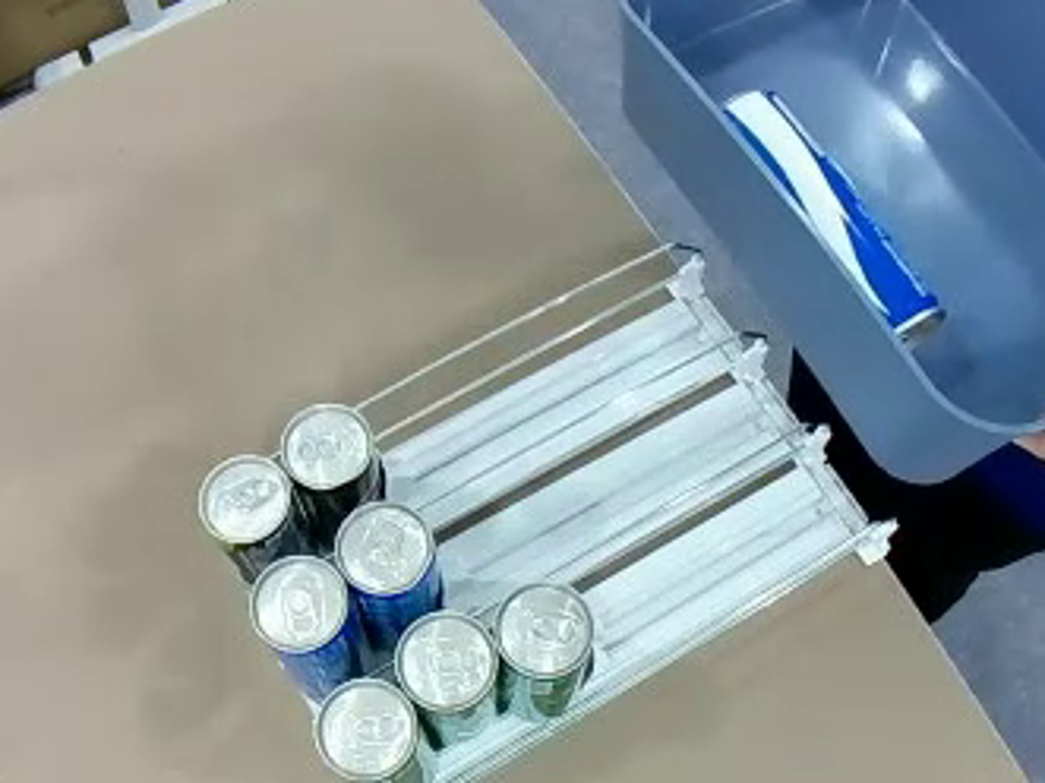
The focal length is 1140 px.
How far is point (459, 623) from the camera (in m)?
0.577
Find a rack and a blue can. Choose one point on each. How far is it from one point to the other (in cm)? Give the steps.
Rack: pixel (607, 446), depth ≈ 76.2 cm
Blue can: pixel (301, 604), depth ≈ 57.2 cm
Difference in the image plane ≈ 18.8 cm
Depth difference = 76.2 - 57.2 = 19.0 cm
Straight-line distance = √(difference in the image plane² + depth difference²) = √(18.8² + 19.0²) = 26.7 cm
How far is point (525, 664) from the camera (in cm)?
57.3
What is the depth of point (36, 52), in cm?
182.4
